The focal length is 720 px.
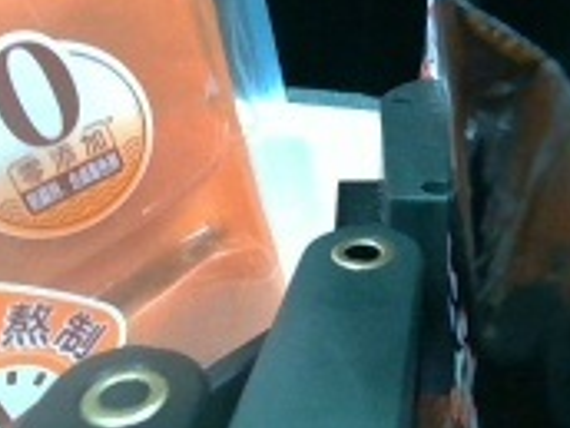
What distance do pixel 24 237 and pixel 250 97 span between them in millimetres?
57

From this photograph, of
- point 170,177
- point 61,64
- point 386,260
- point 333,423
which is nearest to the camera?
point 333,423

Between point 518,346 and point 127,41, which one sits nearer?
point 518,346

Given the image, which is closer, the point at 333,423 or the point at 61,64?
the point at 333,423

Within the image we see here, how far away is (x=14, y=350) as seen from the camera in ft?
0.459

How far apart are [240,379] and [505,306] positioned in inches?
1.07

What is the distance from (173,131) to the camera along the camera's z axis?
14.7 centimetres

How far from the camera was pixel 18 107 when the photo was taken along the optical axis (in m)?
0.125

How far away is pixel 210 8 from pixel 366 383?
0.101 m

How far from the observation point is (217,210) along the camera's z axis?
16.3 cm

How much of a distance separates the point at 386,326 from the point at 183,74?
88mm

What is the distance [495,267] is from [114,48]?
8.7 cm

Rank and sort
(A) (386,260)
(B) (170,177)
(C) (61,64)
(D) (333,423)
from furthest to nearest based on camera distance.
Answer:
(B) (170,177) → (C) (61,64) → (A) (386,260) → (D) (333,423)

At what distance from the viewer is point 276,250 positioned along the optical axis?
184mm

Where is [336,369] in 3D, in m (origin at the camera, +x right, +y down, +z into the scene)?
(0.005, 0.014, 0.065)

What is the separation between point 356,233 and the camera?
8.5 cm

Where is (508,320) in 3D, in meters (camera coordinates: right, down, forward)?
(0.022, 0.010, 0.068)

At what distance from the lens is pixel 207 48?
0.480ft

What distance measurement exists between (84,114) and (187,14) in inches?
1.07

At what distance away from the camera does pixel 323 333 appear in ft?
0.230

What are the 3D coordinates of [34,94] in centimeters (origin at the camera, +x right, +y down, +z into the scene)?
(-4.1, -2.0, 12.6)

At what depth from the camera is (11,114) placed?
125 mm

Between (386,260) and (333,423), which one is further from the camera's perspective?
(386,260)
